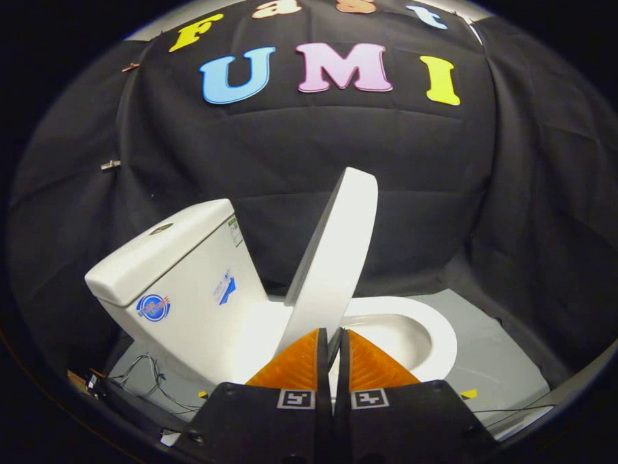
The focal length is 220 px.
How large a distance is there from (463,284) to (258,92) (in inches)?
58.05

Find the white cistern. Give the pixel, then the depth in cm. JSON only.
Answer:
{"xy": [179, 273], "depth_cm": 27.9}

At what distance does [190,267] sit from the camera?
0.306 metres

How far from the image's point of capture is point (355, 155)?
0.777 m

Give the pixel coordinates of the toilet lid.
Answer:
[335,252]

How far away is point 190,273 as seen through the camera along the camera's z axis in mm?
304

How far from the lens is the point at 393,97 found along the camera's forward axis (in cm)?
66.6

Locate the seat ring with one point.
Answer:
(443,340)

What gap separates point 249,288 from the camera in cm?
49.5

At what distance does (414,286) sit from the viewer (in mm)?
1115

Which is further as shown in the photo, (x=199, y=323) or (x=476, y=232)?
(x=476, y=232)

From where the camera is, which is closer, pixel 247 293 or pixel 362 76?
pixel 247 293

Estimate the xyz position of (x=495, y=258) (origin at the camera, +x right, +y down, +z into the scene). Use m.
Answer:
(0.896, 0.137, 0.797)

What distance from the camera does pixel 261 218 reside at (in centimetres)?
90.3

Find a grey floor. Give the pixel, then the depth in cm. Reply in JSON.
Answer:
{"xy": [491, 367], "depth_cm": 42.3}

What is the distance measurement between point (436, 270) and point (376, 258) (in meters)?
0.422

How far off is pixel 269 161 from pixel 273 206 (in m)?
0.205

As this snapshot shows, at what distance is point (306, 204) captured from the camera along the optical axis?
0.874 meters

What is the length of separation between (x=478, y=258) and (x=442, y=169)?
59.1 cm

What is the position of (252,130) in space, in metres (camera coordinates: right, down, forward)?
(-0.220, -0.433, 0.736)

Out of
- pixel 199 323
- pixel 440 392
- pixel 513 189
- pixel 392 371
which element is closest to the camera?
pixel 440 392
